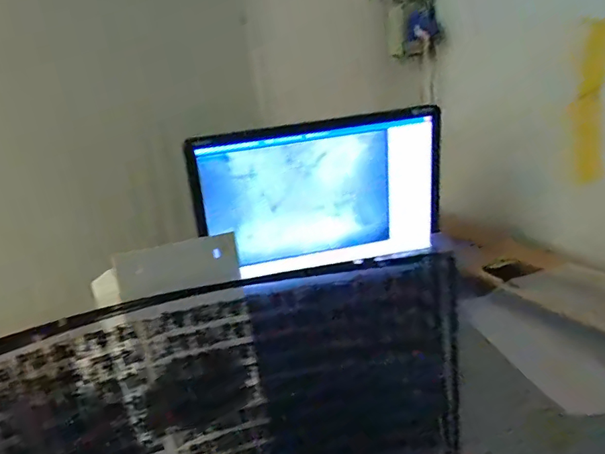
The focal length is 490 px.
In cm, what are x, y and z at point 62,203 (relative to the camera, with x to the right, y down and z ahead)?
(-29.4, -2.9, 58.1)

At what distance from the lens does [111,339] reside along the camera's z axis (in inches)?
11.66

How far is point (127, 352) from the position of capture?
11.89 inches

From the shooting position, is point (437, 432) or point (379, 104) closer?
point (437, 432)

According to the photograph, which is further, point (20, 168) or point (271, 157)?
point (271, 157)

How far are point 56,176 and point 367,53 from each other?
1.016 m

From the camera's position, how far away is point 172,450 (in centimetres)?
32.5

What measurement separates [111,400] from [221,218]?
1.807 feet

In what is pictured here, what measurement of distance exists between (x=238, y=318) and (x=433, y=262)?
130mm

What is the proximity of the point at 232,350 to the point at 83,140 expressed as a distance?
15.18 inches

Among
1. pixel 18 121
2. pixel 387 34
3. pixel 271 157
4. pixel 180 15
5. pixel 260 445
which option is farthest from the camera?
pixel 387 34

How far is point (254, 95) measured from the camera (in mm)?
1177

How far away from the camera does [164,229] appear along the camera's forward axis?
59.8 centimetres

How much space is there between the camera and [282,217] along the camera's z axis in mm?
882

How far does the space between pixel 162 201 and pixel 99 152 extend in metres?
0.096

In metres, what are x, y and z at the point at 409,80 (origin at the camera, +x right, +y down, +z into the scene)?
(0.293, -0.402, 1.352)

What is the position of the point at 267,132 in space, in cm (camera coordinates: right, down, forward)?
(-6.4, -17.1, 87.9)

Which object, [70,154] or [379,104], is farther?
[379,104]

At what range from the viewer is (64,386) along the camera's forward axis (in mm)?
287

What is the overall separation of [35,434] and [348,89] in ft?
4.242

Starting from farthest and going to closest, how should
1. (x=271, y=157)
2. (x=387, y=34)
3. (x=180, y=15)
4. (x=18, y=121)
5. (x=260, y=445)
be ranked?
(x=387, y=34)
(x=180, y=15)
(x=271, y=157)
(x=18, y=121)
(x=260, y=445)

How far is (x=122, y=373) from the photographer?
0.304 m

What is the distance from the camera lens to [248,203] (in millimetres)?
854
